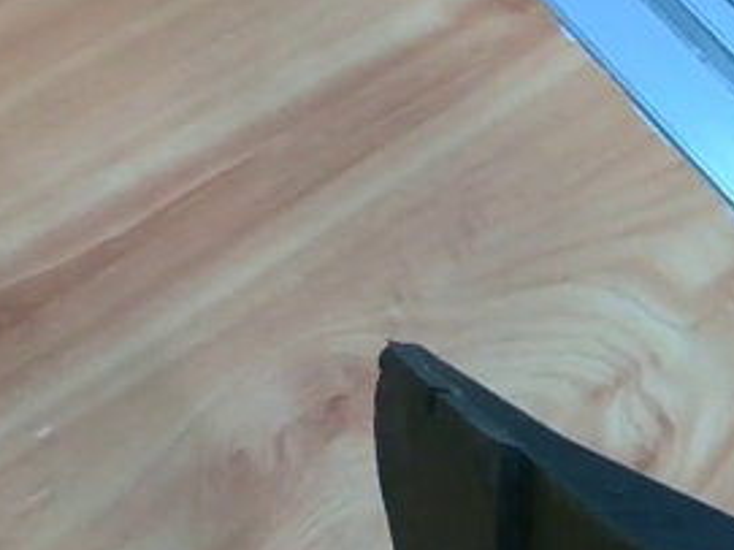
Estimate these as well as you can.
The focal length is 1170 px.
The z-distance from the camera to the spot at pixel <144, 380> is twenty-three centimetres.
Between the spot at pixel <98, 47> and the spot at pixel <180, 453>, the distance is nine centimetres.
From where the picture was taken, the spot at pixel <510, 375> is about twenty-five centimetres away.
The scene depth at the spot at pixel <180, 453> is twenty-three centimetres.
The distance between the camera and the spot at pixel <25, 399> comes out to twenty-three centimetres.
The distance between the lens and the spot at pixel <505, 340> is twenty-five centimetres.
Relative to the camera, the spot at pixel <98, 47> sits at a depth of twenty-six centimetres.
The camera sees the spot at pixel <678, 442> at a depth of twenty-six centimetres.
